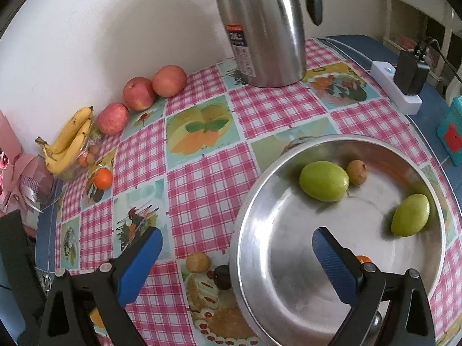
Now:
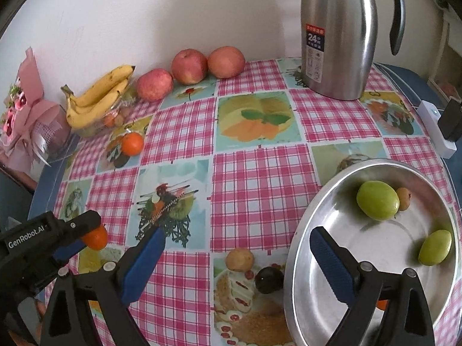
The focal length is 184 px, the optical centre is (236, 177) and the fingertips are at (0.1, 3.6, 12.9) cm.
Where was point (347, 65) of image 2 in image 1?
[277, 52]
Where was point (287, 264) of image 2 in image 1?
[231, 261]
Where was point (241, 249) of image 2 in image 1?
[198, 252]
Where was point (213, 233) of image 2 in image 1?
[175, 243]
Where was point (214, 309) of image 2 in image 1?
[190, 309]
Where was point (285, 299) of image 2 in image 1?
[234, 293]
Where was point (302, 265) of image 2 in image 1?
[249, 259]
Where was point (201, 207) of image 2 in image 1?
[163, 222]
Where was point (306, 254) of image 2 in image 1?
[252, 248]
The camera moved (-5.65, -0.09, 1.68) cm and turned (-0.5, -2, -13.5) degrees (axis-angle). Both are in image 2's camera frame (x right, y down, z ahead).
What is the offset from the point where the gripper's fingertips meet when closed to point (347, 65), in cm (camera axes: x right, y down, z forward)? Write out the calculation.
Same point in image 1: (277, 52)
Lens distortion: too large to triangulate
Depth by eye ≈ 19.2 cm
Right of the camera ≈ 16.0 cm
Down from the camera ≈ -16.0 cm
From the fingertips = (right, down, depth) − fingertips = (16.0, -16.0, 19.2) − (0.1, 3.6, 12.9) = (15.9, -19.6, 6.3) cm
Is that point where the fingertips would close? no
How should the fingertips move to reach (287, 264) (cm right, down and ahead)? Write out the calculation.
Same point in image 1: (231, 261)
Lens distortion: too large to triangulate
Depth by eye ≈ 13.0 cm
Right of the camera ≈ 4.1 cm
Down from the camera ≈ 7.0 cm
From the fingertips = (right, down, depth) − fingertips = (4.1, 7.0, 13.0) − (0.1, 3.6, 12.9) = (4.0, 3.4, 0.1) cm
Is that point where the fingertips would close? no
